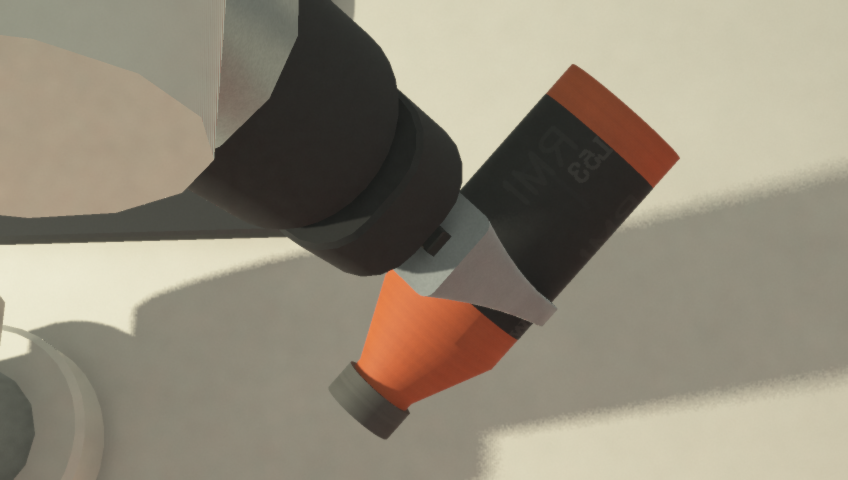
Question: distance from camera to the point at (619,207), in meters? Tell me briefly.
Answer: The point at (619,207) sits about 0.639 m away.

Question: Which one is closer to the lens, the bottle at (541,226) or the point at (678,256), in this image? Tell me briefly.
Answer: The bottle at (541,226) is in front.

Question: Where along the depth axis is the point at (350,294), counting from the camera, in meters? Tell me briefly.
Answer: It's roughly 0.971 m from the lens.

